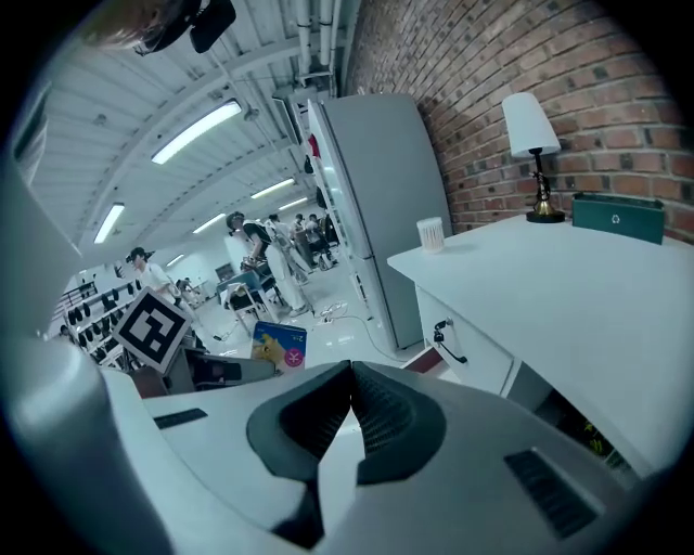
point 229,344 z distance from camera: 2051 mm.
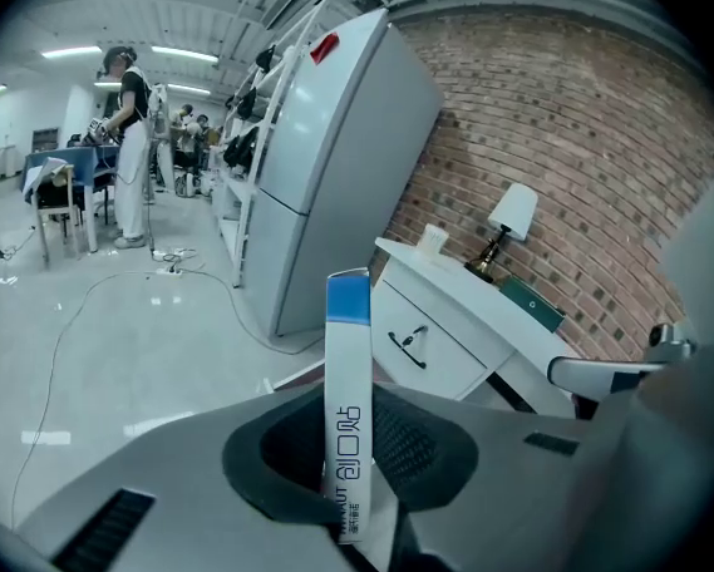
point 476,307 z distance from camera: 317 mm.
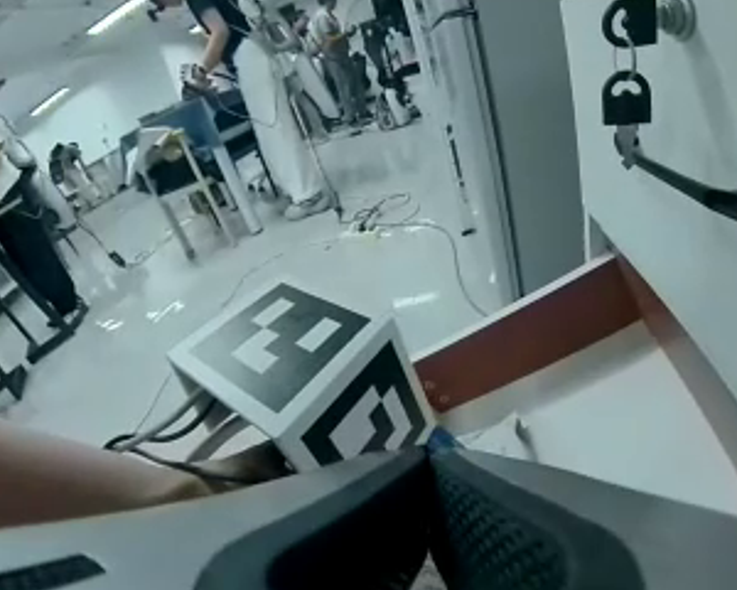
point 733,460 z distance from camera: 210 mm.
